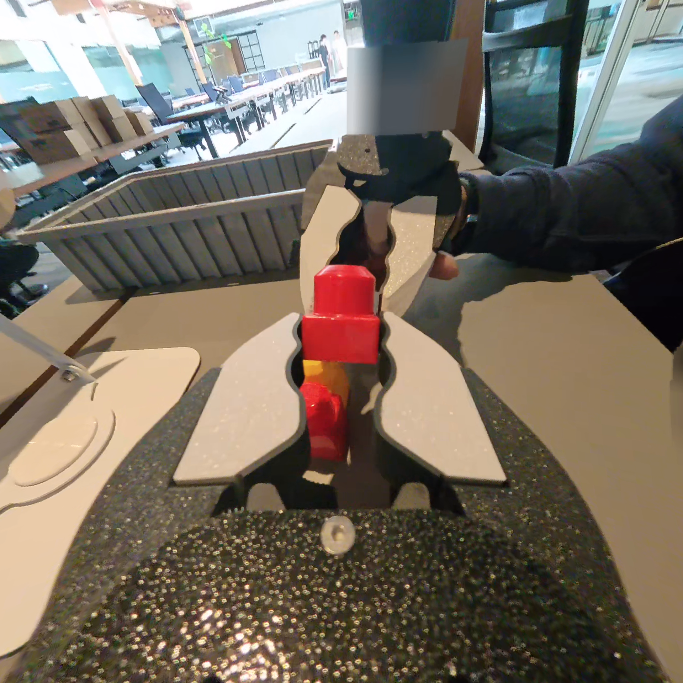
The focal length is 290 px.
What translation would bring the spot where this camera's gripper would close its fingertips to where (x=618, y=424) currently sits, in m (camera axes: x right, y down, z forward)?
(0.187, 0.063, 0.039)

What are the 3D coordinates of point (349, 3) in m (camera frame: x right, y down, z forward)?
(0.134, -5.414, 4.583)

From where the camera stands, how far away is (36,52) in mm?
4261

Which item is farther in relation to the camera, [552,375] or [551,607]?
[552,375]

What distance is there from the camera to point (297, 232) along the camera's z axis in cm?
36.4

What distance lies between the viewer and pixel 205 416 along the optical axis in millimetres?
79

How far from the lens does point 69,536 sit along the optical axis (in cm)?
19.0

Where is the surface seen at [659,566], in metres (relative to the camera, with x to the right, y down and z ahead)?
(0.156, 0.110, 0.141)

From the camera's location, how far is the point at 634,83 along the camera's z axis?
131.10 inches

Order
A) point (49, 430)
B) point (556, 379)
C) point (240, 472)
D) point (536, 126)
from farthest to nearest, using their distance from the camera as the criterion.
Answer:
1. point (536, 126)
2. point (49, 430)
3. point (556, 379)
4. point (240, 472)

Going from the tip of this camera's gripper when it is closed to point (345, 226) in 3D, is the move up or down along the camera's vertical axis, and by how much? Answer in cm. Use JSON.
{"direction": "up", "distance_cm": 6.3}

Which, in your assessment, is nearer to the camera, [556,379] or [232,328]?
[556,379]

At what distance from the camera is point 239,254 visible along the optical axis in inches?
15.45

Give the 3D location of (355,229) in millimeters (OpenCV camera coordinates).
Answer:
(9, -72, 183)

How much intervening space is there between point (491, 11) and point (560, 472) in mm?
1403

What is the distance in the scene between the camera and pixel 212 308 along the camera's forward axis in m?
0.366

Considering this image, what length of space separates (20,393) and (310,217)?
368 mm

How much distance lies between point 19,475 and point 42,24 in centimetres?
753.4

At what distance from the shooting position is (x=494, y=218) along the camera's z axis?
0.259 meters

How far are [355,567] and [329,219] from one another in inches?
6.83

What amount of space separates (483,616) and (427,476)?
2.7cm

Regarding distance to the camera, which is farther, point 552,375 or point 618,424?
point 552,375

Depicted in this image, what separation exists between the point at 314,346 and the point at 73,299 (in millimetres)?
518

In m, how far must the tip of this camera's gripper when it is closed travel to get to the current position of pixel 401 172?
0.110

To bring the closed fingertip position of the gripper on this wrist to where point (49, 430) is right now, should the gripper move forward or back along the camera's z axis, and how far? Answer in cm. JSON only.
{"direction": "forward", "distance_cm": 9.2}

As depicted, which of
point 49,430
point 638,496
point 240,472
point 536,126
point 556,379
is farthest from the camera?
point 536,126

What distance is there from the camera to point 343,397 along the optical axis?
215 millimetres
